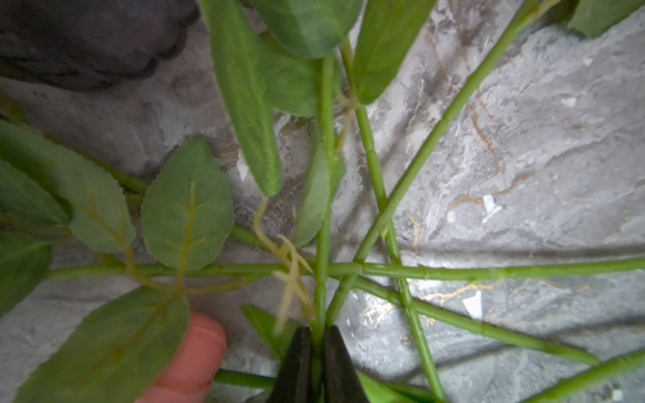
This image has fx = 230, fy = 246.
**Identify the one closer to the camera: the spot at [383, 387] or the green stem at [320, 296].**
the green stem at [320, 296]

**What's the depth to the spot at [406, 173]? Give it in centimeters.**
10 centimeters

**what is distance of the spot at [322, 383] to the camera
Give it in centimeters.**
8 centimeters

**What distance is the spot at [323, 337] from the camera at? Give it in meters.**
0.09 meters

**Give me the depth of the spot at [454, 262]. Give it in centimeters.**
11 centimeters

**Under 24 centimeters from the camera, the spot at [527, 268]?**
yes

